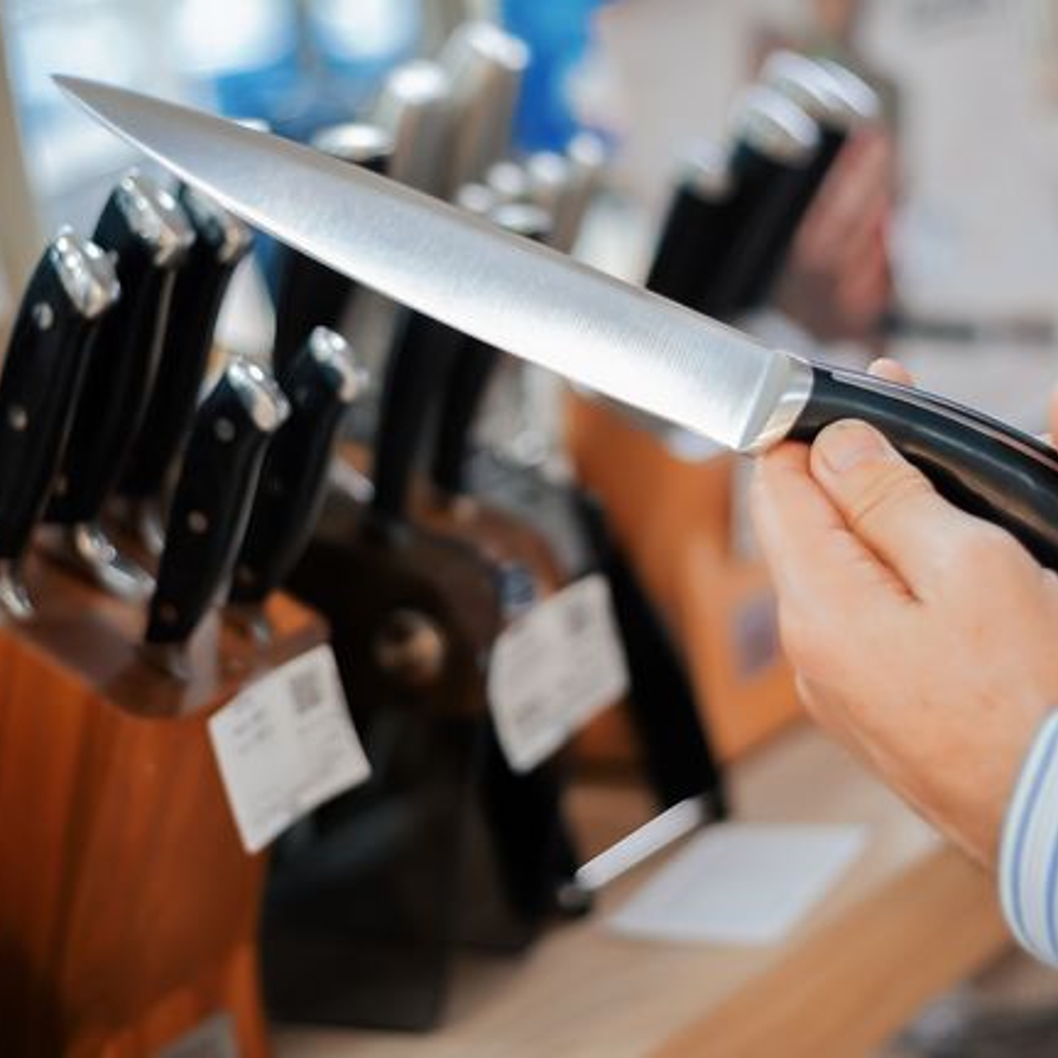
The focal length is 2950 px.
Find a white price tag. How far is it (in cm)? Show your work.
Location: (287, 748)
Edge pixels: (246, 851), (326, 647)
Apparent size = √((326 - 246)² + (851 - 647)²) = 219 px
Physical size ≈ 7.0 cm
Depth = focal length · physical size / apparent size = 2950 · 7.0 / 219 = 94.3 cm
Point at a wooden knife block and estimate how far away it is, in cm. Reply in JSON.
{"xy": [69, 821], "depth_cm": 90.5}
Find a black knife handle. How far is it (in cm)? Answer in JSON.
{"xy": [1010, 486], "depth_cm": 82.9}
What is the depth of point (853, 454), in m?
0.811
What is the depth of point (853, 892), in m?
1.150
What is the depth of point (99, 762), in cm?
89.8
